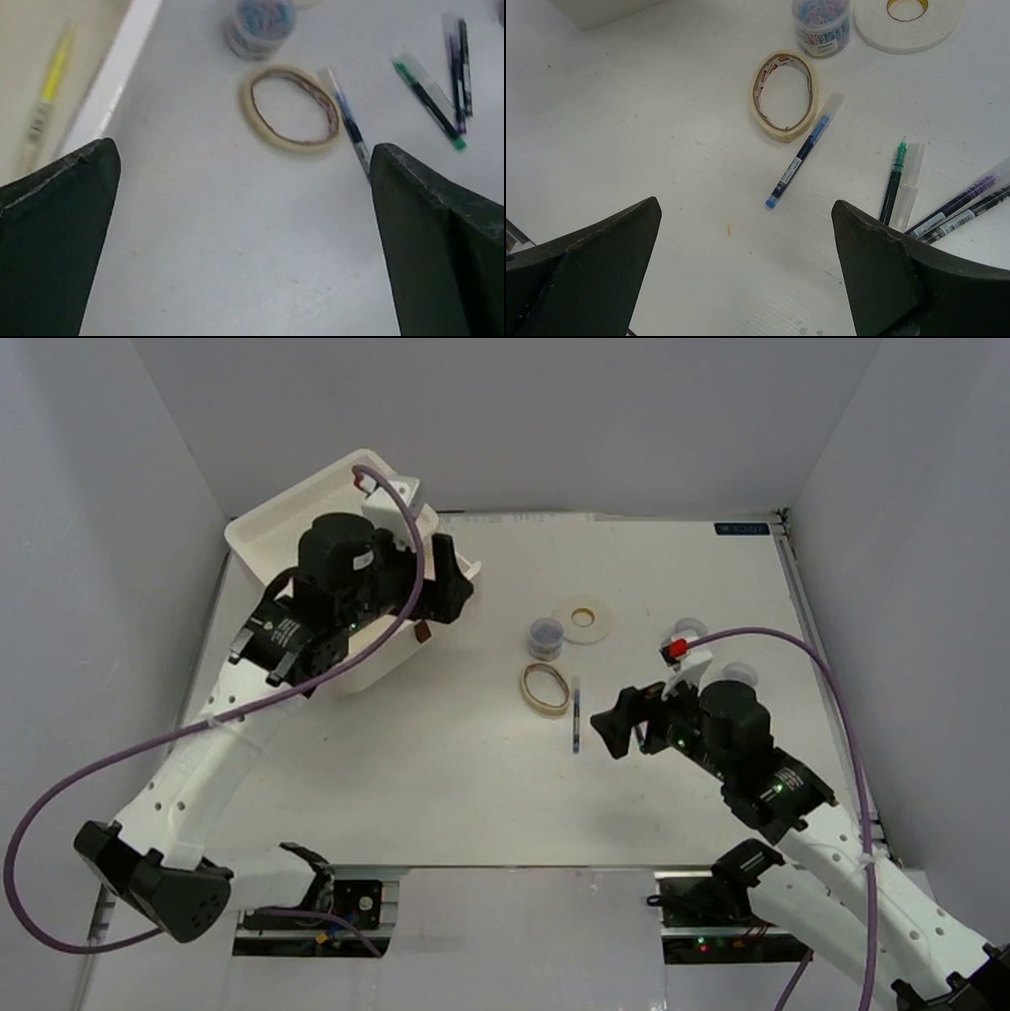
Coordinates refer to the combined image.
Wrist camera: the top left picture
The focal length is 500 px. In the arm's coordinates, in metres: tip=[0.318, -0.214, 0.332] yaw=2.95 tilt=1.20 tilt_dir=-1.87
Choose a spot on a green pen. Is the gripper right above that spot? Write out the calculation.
Green pen: pixel (429, 102)
Going straight down, the gripper lands at: (160, 217)
Offset right in the picture ≈ 0.272 m
Offset up in the picture ≈ 0.125 m
Picture right, in the arm's axes = (cos(yaw), sin(yaw)) = (cos(2.95), sin(2.95)) = (-0.982, 0.190)
Picture up, in the arm's axes = (-sin(yaw), cos(yaw)) = (-0.190, -0.982)
Move = offset right * picture right + offset up * picture up = 0.272 * (-0.982, 0.190) + 0.125 * (-0.190, -0.982) = (-0.291, -0.071) m
Goal = tip + move = (0.318, -0.214) + (-0.291, -0.071) = (0.027, -0.285) m
Distance to move = sqrt((-0.291)^2 + (-0.071)^2) = 0.300 m
Lined up (within 0.02 m)? 0.300 >= 0.02, so no
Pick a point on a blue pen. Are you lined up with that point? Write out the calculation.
Blue pen: pixel (346, 121)
Going straight down, the gripper lands at: (160, 217)
Offset right in the picture ≈ 0.178 m
Offset up in the picture ≈ 0.100 m
Picture right, in the arm's axes = (cos(yaw), sin(yaw)) = (cos(2.95), sin(2.95)) = (-0.982, 0.190)
Picture up, in the arm's axes = (-sin(yaw), cos(yaw)) = (-0.190, -0.982)
Move = offset right * picture right + offset up * picture up = 0.178 * (-0.982, 0.190) + 0.100 * (-0.190, -0.982) = (-0.194, -0.064) m
Goal = tip + move = (0.318, -0.214) + (-0.194, -0.064) = (0.124, -0.278) m
Distance to move = sqrt((-0.194)^2 + (-0.064)^2) = 0.204 m
Lined up (within 0.02 m)? 0.204 >= 0.02, so no
